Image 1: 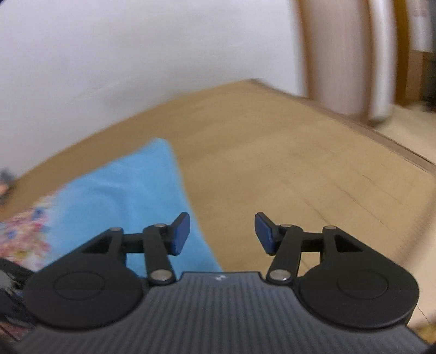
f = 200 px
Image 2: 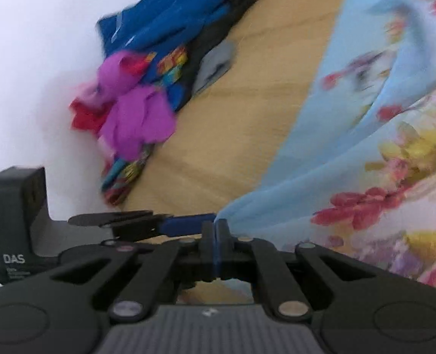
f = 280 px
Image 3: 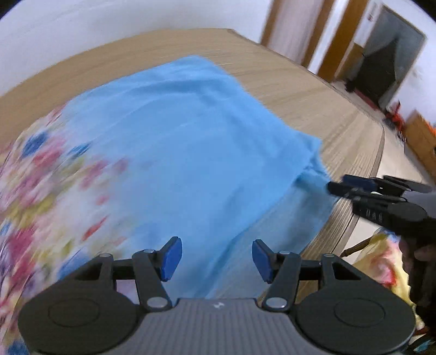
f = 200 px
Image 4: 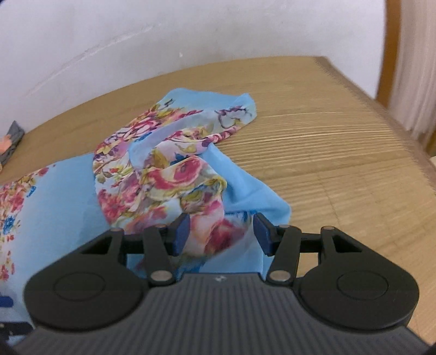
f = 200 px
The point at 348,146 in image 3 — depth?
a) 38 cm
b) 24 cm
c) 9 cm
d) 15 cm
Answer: a
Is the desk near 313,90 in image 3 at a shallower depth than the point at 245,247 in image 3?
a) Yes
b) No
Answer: b
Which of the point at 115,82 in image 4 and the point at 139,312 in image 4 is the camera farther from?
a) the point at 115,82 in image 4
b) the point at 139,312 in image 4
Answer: a
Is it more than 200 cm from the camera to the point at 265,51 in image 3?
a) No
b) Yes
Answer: a
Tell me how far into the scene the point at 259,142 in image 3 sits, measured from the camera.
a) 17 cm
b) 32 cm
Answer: b
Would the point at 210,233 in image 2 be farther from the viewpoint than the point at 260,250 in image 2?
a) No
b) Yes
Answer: b
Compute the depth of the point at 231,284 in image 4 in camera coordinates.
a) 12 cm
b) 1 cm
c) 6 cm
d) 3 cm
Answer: c
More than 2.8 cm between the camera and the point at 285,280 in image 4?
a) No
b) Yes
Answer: b
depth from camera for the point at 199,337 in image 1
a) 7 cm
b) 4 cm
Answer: b
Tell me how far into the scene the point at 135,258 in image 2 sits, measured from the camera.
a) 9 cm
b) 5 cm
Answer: a
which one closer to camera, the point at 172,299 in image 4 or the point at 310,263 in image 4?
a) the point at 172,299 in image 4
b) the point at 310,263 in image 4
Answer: a
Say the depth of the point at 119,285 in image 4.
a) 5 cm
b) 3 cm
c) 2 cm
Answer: a
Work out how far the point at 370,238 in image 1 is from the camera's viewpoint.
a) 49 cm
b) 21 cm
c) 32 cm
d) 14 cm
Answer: b
